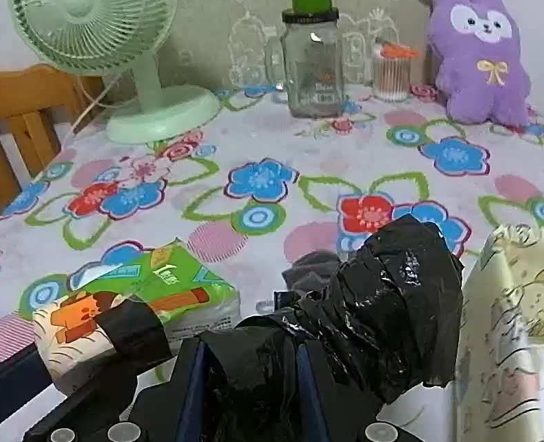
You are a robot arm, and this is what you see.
Is the surface at 392,121 less than 0.3 meters out from the lens?
A: Yes
B: No
B
I'd like the distance from the camera to the surface at 160,426.
A: 0.036 meters
B: 0.078 meters
C: 0.008 meters
D: 0.017 meters
B
Estimate how far from the lens the surface at 409,206 is.
A: 0.642 meters
B: 0.374 meters
B
